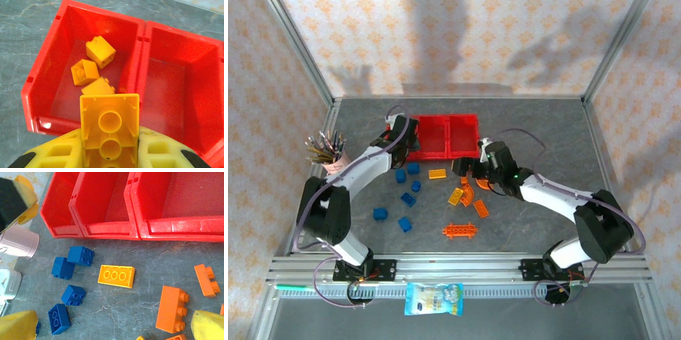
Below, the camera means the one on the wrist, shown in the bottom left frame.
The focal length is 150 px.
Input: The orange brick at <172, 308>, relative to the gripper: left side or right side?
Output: The orange brick at <172, 308>? right.
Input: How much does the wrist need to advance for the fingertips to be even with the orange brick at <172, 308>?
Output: About 2.3 in along the axis.
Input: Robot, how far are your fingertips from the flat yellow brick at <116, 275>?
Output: The fingertips are 6.1 in from the flat yellow brick at <116, 275>.
